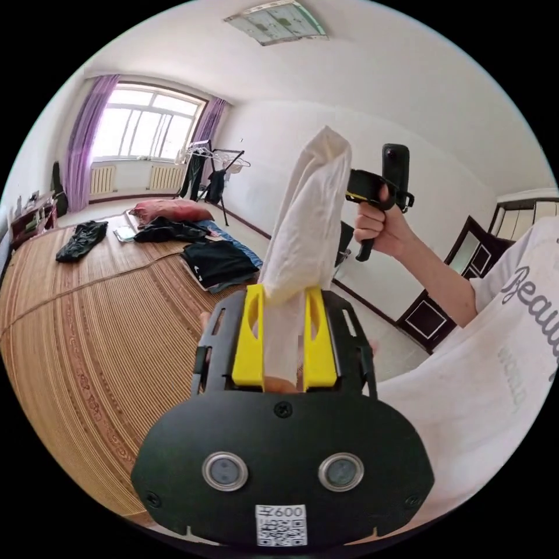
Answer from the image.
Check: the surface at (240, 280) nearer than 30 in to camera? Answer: No
